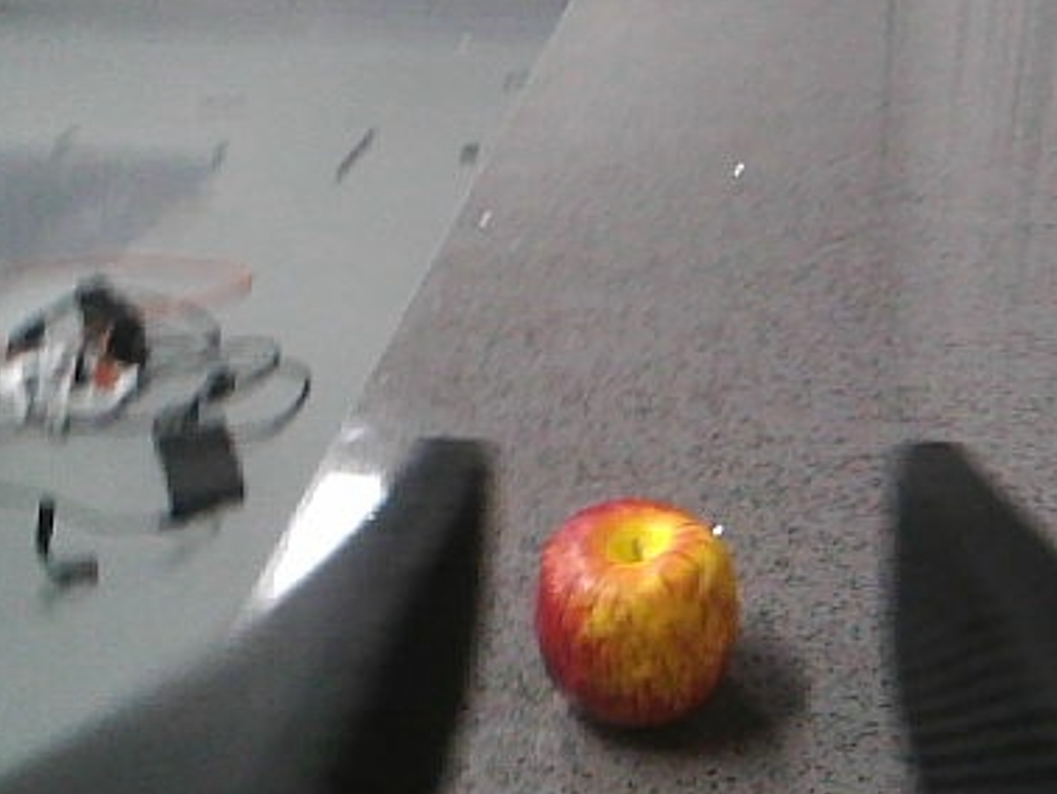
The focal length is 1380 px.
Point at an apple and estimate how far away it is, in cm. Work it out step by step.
Location: (638, 616)
Endpoints: (637, 499), (637, 725)
Apparent size = 725 - 499 = 226 px
True size ~ 7.7 cm
Depth = focal length * true size / apparent size = 1380 * 7.7 / 226 = 47.0 cm
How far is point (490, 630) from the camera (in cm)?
53.2
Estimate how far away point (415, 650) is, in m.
0.094
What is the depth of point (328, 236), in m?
2.839
